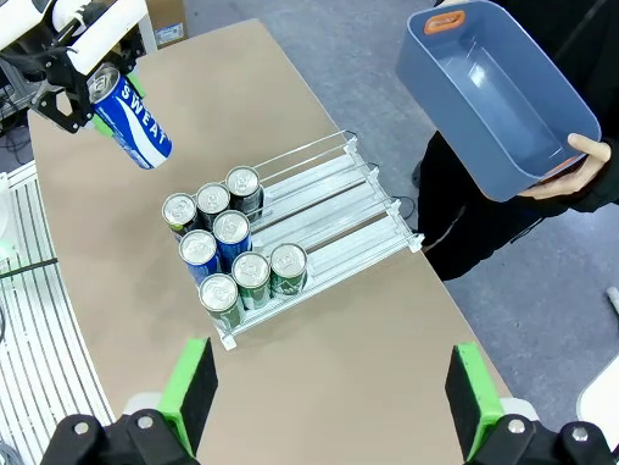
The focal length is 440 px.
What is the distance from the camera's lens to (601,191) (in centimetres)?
53.5

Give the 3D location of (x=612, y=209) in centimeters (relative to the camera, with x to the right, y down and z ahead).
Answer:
(159.2, -12.2, 192.6)

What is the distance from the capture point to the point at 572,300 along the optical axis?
1.73m

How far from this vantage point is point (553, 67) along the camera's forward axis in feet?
1.79

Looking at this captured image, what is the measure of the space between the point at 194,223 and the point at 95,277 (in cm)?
22.9

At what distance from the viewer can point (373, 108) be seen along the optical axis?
2.02 metres

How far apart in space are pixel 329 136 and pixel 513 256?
51.47 inches

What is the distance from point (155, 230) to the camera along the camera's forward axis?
0.75m

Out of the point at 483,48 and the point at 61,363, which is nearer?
the point at 483,48

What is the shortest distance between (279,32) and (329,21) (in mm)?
290

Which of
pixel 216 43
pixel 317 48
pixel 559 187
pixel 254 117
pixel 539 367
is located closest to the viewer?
pixel 559 187

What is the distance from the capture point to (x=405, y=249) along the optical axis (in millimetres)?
763

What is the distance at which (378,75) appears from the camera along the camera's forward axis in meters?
2.10

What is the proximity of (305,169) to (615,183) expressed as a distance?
0.54 m

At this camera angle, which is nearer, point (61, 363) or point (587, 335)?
point (61, 363)

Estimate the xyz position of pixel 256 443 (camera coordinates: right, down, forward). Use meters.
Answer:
(-0.083, 0.323, 0.619)

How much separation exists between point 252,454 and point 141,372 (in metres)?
0.22

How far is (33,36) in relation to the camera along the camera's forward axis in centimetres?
28.6

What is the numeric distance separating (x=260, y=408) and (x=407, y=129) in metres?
1.62

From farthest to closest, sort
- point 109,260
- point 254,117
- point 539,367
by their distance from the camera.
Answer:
point 539,367, point 254,117, point 109,260

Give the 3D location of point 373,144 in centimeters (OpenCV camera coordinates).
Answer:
(28.7, -39.5, 193.7)

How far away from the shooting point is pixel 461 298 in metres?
1.70

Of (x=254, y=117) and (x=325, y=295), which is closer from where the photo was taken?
(x=325, y=295)
